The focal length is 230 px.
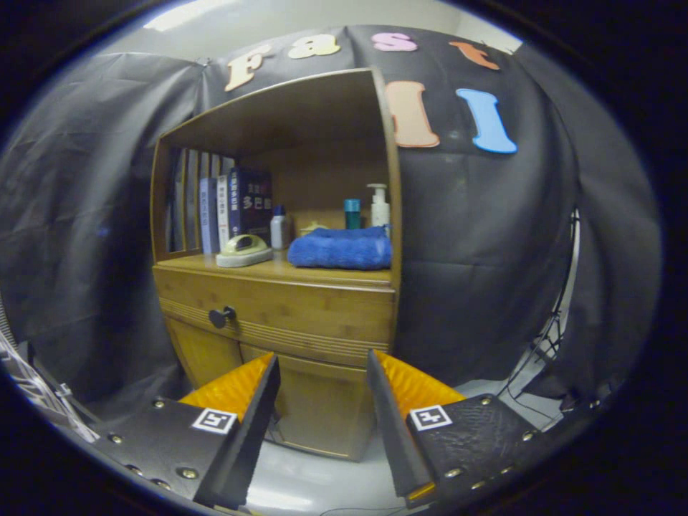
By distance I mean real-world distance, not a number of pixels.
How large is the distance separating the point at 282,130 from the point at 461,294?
2.523 feet

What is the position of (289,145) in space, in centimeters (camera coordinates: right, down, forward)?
(-16.3, -41.2, 65.4)

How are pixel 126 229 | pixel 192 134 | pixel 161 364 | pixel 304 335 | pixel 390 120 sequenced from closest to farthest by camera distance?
pixel 390 120 → pixel 304 335 → pixel 192 134 → pixel 126 229 → pixel 161 364

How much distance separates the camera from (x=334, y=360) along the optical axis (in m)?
0.34

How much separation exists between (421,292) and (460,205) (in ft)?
1.09

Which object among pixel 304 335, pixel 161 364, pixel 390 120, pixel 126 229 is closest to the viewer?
pixel 390 120

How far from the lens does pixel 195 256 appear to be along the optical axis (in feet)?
1.80

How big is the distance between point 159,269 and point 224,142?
446mm

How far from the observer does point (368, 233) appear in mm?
416

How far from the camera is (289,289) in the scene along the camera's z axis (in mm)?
335

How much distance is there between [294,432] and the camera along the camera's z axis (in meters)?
0.44

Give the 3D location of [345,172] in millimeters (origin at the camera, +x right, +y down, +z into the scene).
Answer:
(9, -287, 644)

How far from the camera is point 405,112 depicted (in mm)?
574

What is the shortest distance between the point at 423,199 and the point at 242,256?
1.731ft

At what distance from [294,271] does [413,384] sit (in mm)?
294

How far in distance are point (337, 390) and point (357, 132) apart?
704 millimetres

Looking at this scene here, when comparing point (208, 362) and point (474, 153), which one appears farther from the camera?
point (474, 153)

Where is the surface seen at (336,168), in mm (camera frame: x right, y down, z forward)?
(-18, -305, 648)

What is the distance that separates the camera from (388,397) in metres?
0.09

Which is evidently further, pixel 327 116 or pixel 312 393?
pixel 327 116

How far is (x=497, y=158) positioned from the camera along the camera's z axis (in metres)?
0.57

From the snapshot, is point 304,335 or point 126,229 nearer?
point 304,335

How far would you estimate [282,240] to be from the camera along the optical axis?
0.64 m
